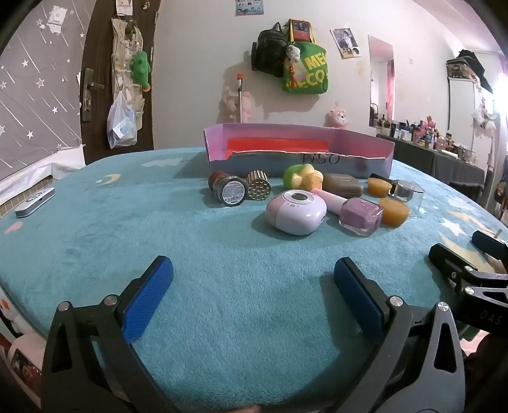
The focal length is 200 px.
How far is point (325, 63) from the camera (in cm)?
101.8
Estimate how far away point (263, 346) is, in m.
0.069
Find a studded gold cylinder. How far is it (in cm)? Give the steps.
Position in the image: (258, 185)
Edges: (247, 186), (270, 184)
Span in pixels = √((270 - 247)² + (186 - 184)²) = 23 px
Real span ≈ 2.4 cm
Distance = focal length × real span / span in pixels = 200 × 2.4 / 23 = 20.9 cm
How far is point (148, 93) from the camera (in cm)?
113.3
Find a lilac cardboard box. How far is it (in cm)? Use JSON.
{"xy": [360, 159], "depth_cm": 26.2}
